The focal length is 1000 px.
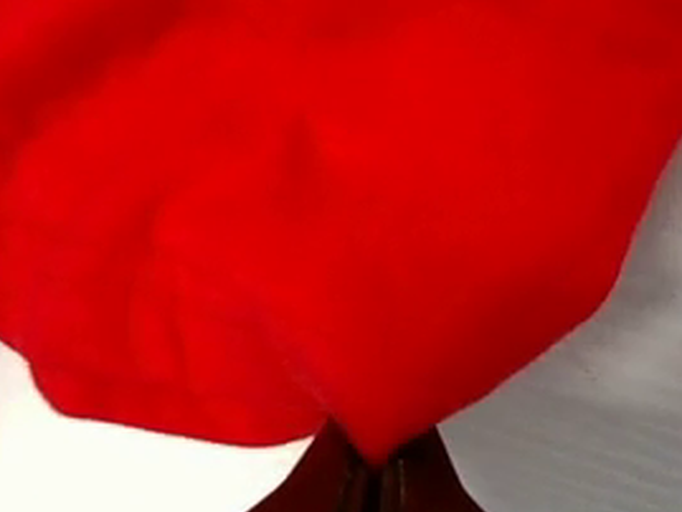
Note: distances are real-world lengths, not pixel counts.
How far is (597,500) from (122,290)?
0.09m

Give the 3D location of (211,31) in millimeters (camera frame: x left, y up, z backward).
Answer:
(19, 33, -154)

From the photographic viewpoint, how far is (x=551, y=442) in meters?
0.16

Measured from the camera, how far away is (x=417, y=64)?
13.7 cm

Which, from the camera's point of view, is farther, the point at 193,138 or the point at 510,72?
the point at 193,138

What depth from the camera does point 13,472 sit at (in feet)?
0.78

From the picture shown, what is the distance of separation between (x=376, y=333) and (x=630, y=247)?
0.04 meters

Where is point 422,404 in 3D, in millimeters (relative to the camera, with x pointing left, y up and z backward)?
(-11, -21, -137)

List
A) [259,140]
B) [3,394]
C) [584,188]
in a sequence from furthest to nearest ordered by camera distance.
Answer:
1. [3,394]
2. [259,140]
3. [584,188]

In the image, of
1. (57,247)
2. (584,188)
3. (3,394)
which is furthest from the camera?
(3,394)

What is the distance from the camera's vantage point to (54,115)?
173mm

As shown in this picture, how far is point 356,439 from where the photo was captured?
12.5cm

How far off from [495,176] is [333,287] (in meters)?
0.03

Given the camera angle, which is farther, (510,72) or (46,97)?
(46,97)

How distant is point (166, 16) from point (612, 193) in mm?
73

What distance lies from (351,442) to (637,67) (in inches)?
2.32

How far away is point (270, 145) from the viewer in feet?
0.50

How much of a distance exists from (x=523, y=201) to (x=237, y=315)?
5.3cm

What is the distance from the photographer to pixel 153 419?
0.586ft

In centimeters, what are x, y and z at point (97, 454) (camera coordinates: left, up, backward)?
(5.2, -4.3, -21.8)

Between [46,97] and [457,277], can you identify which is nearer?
[457,277]

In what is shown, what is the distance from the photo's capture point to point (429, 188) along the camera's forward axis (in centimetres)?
13.8

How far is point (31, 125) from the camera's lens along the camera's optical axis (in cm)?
17.7
